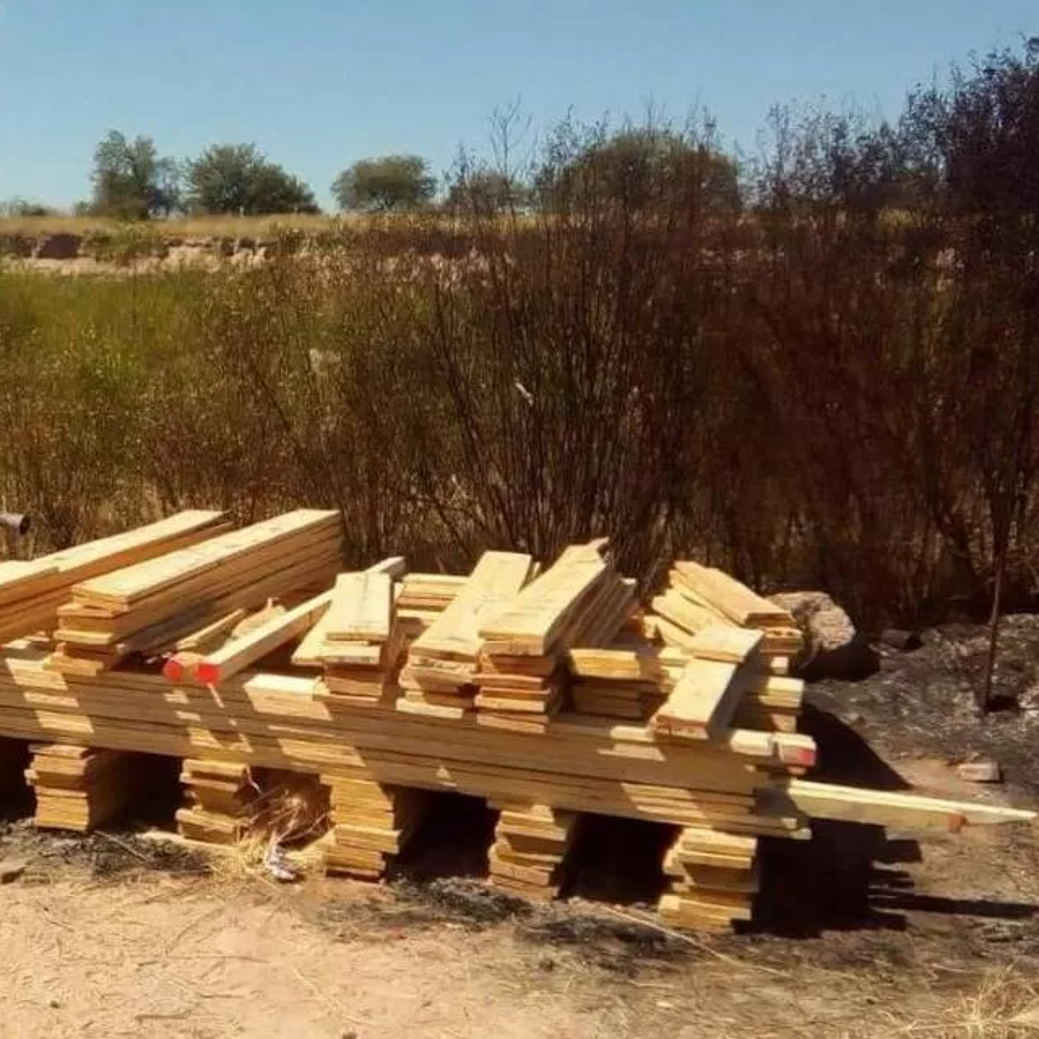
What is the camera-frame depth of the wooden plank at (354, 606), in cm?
514.1
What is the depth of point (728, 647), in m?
5.066
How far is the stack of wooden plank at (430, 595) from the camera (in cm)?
595.7
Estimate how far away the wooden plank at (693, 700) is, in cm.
453.1
